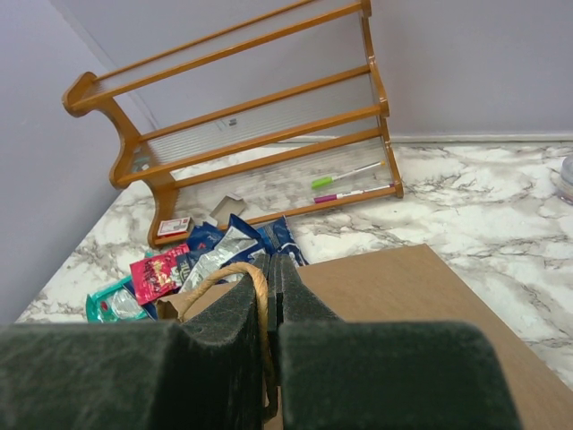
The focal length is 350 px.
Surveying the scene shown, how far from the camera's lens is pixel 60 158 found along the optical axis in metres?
0.80

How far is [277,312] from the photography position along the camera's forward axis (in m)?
0.09

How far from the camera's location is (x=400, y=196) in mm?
587

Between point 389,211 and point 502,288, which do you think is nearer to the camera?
point 502,288

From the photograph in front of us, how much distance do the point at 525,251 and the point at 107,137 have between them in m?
0.93

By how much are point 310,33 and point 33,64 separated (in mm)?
593

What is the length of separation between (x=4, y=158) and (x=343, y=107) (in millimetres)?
686

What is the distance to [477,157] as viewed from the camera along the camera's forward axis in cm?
60.3

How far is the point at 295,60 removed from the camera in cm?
66.8

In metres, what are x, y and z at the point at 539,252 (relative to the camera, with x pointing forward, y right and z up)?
(0.463, 0.334, -0.047)

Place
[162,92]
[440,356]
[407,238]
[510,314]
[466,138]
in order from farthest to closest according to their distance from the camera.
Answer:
[162,92] → [466,138] → [407,238] → [510,314] → [440,356]

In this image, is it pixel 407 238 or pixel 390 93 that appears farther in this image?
pixel 390 93

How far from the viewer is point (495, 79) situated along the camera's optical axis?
56.1 centimetres

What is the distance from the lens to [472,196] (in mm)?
554

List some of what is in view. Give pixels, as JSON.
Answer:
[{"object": "twisted handle", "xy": [225, 273]}]

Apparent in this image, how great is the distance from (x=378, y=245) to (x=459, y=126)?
0.962ft

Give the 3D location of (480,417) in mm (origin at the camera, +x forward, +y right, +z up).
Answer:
(29, 16, -17)

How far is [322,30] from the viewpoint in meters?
0.60
